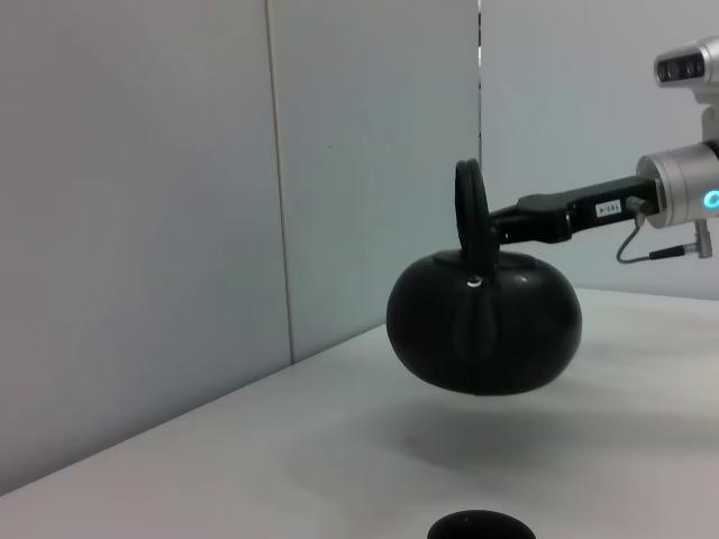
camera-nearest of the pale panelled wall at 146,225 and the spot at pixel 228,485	spot at pixel 228,485
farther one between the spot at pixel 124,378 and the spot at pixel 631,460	spot at pixel 124,378
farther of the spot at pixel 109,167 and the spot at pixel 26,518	spot at pixel 109,167
